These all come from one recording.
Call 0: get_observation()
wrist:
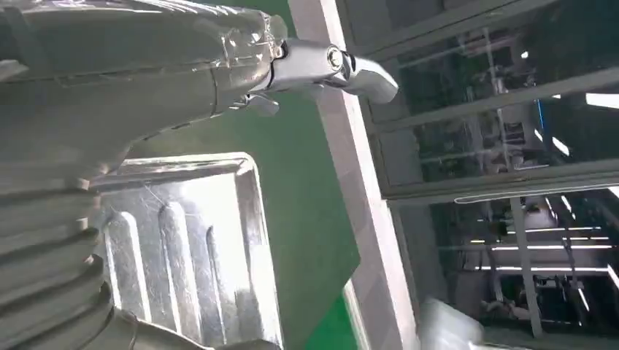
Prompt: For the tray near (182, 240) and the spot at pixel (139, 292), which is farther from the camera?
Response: tray near (182, 240)

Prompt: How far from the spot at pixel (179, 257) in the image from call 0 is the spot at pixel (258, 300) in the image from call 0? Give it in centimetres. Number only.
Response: 10.3

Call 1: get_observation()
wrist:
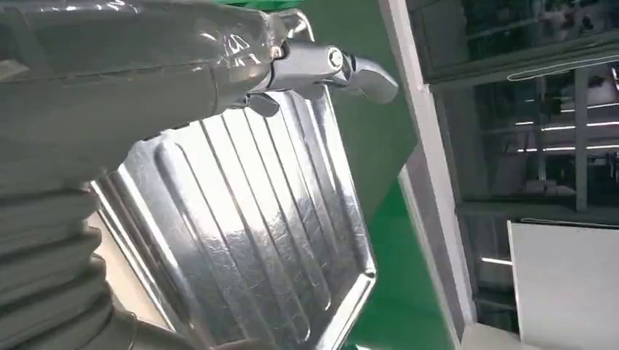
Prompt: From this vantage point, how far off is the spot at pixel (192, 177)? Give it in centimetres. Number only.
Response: 21.7

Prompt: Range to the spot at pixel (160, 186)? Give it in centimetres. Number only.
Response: 19.9

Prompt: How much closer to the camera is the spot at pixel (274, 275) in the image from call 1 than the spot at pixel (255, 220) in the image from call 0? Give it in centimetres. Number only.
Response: 7.7

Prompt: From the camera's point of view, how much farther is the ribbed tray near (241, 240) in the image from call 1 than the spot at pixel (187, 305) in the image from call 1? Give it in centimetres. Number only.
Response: 4.0

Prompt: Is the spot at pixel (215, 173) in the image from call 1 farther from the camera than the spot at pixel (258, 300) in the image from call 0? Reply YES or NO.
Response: NO.

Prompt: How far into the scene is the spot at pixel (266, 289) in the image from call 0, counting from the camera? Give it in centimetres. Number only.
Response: 34.1

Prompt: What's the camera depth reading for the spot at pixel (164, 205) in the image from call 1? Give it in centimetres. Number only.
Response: 20.0

